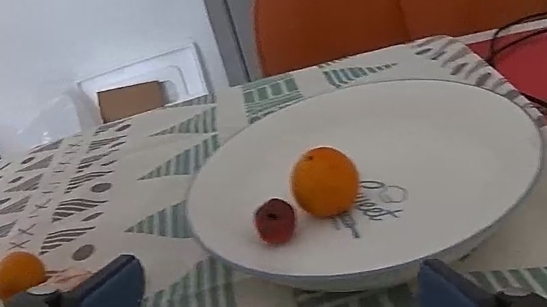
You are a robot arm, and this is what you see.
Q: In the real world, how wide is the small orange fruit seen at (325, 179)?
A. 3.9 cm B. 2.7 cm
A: A. 3.9 cm
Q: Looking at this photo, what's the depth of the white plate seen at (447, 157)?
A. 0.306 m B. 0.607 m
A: A. 0.306 m
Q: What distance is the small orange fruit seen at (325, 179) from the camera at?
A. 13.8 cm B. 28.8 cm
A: B. 28.8 cm
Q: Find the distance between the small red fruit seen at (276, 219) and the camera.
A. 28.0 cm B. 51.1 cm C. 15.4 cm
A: A. 28.0 cm
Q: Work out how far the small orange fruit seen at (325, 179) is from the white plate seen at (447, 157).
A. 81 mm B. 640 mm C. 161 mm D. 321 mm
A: A. 81 mm
